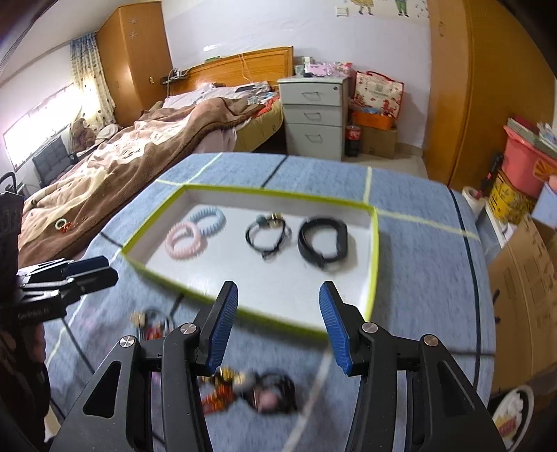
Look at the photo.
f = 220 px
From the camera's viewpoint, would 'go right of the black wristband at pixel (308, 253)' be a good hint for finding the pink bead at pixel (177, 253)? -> No
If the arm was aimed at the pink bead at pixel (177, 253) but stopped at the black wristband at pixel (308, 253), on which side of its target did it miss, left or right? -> Right
